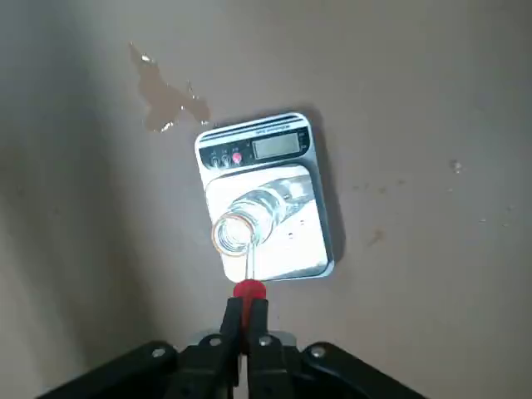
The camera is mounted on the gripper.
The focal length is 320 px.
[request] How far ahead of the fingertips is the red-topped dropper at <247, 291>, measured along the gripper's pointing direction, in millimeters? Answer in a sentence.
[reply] Projected onto the approach axis, the distance from the fingertips to the red-topped dropper at <247, 291> comes to 6 mm.
